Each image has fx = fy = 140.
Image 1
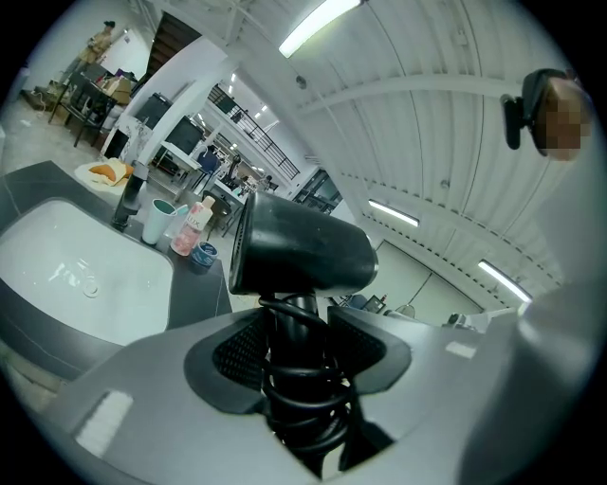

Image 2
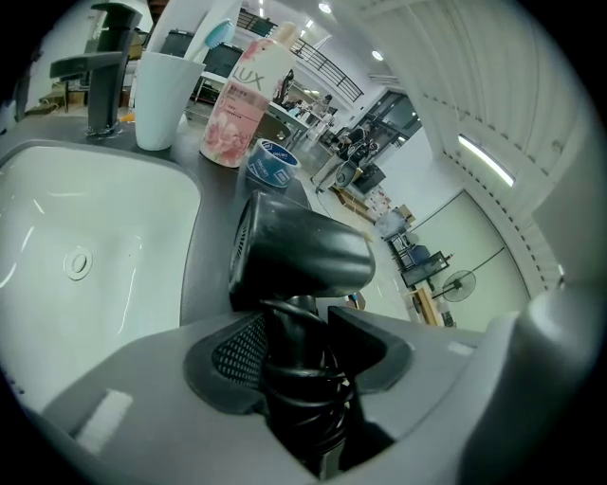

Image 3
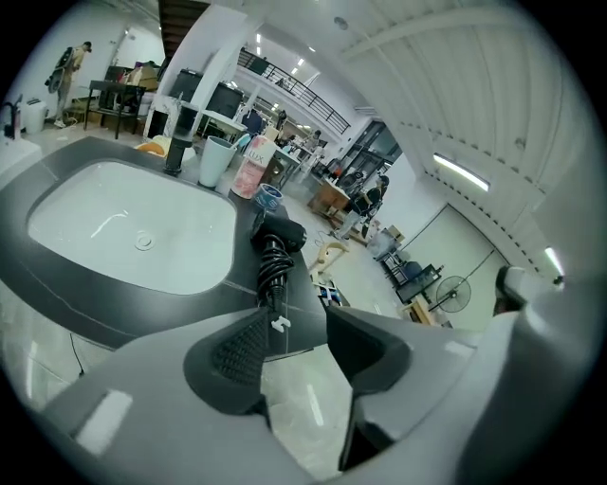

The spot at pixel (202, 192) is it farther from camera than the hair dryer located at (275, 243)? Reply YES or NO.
YES
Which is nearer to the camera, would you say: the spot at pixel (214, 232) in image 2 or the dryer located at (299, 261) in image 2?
dryer located at (299, 261) in image 2
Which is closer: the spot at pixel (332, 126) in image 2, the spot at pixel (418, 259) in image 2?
spot at pixel (418, 259) in image 2
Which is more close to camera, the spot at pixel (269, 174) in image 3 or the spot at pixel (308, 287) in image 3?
spot at pixel (308, 287) in image 3
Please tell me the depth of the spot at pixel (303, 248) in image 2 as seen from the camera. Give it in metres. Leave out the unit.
0.09
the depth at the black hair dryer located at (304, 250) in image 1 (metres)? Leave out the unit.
0.10
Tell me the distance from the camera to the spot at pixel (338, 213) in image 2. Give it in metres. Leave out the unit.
2.49
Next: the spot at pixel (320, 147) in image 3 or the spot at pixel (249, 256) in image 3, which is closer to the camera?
spot at pixel (249, 256) in image 3
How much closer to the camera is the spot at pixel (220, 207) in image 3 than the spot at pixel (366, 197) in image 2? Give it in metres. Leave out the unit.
3.28
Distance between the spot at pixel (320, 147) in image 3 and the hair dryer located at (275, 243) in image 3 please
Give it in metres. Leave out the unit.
8.14
